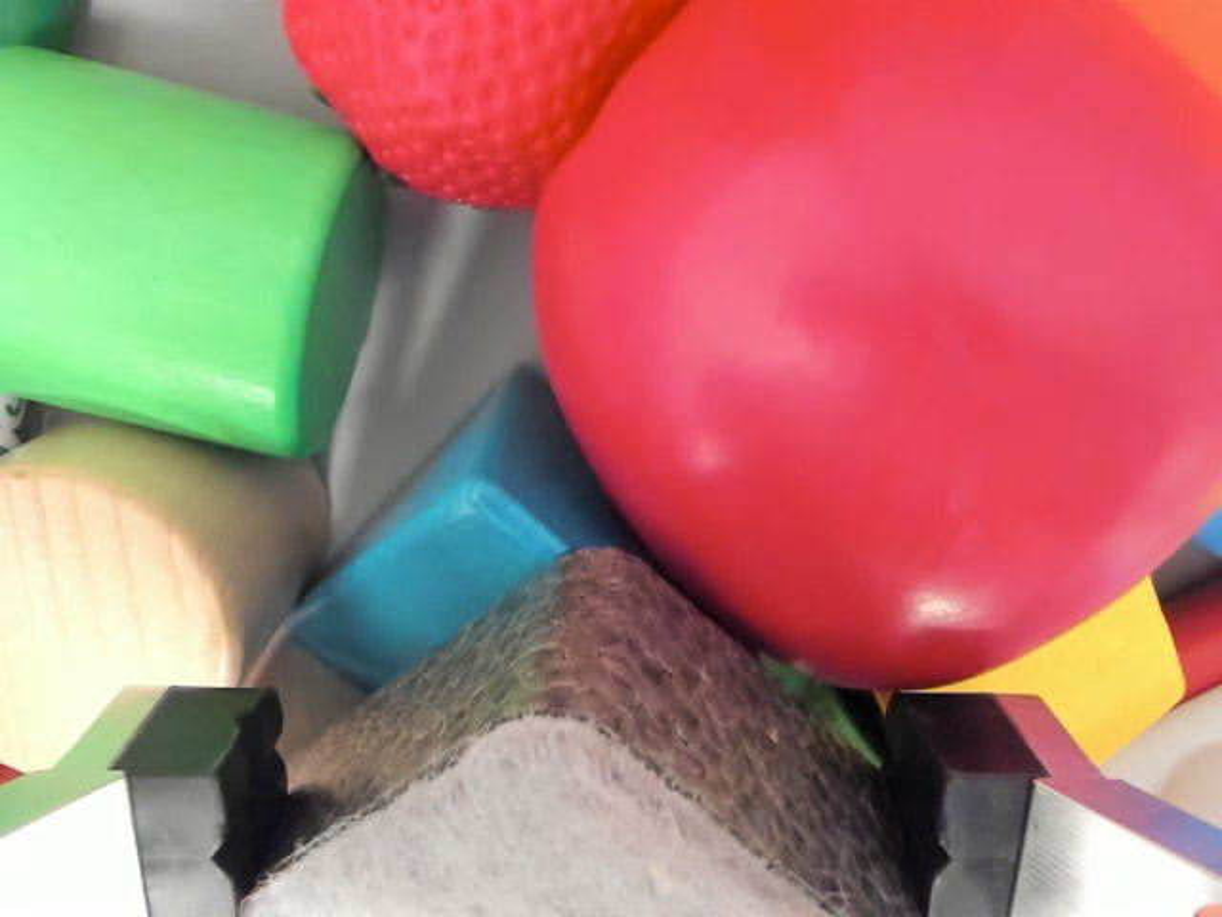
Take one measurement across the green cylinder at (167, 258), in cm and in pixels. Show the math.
Real size ≈ 4.0 cm
Edge pixels: (130, 421), (205, 94)
Apparent size = √((205 - 130)² + (421 - 94)²) = 335 px
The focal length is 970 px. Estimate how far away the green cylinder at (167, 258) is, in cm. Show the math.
Depth = focal length · real size / apparent size = 970 · 4.0 / 335 = 11.6 cm
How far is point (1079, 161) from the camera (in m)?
0.084
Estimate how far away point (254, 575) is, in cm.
12.4
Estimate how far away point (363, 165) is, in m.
0.121
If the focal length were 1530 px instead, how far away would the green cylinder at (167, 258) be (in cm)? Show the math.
Depth = focal length · real size / apparent size = 1530 · 4.0 / 335 = 18.3 cm
